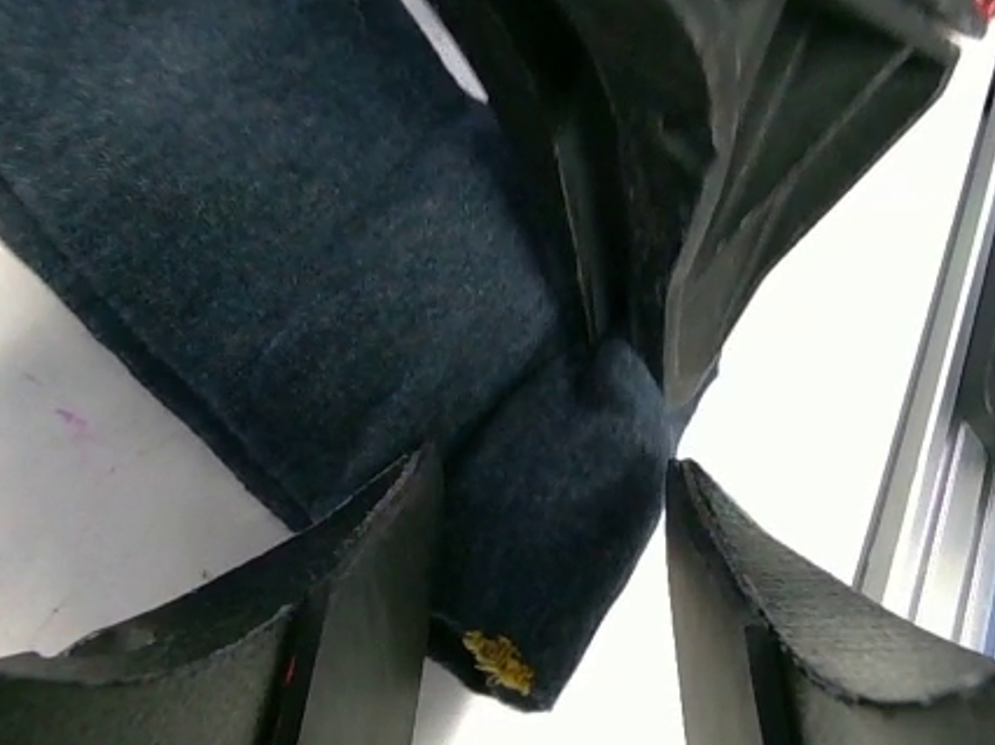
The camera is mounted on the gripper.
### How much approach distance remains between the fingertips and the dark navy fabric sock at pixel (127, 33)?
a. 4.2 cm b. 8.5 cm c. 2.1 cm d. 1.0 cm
a.

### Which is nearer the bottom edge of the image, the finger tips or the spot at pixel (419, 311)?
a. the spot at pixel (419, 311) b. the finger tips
b.

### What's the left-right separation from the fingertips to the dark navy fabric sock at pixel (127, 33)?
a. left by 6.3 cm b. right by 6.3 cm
a.

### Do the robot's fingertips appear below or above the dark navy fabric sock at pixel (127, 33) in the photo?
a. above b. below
b.

